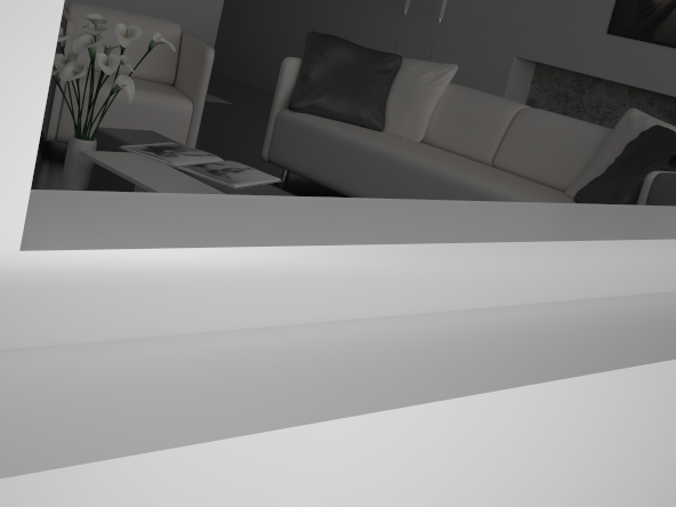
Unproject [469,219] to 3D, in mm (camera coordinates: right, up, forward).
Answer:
(119, 31, 931)

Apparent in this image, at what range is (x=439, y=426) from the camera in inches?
58.8

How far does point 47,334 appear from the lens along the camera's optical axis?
584mm

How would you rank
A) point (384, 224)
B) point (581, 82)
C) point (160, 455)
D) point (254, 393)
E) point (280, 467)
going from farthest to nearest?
point (581, 82)
point (280, 467)
point (160, 455)
point (384, 224)
point (254, 393)

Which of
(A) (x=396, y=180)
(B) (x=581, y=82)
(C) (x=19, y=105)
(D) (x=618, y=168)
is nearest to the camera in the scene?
(C) (x=19, y=105)

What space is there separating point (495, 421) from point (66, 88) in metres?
3.69

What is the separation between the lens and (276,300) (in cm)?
71

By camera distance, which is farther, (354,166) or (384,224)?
(354,166)

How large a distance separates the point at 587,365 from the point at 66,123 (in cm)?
435

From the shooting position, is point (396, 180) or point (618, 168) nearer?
point (618, 168)

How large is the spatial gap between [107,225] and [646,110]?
22.3 ft

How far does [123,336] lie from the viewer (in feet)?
2.05

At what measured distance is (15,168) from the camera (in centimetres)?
53

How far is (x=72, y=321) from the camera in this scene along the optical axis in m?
0.59

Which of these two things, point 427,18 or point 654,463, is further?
point 427,18

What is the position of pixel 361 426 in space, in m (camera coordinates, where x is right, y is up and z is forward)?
(0.03, -0.23, 1.37)

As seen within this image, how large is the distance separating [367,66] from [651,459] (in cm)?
381

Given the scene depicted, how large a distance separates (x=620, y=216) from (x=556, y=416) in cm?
66

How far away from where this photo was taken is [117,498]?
1.11m

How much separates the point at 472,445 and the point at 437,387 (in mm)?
927

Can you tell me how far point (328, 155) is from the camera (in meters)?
5.27

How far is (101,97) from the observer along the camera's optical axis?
4.82 metres

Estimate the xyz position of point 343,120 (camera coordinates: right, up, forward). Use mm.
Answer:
(28, 731, 5507)
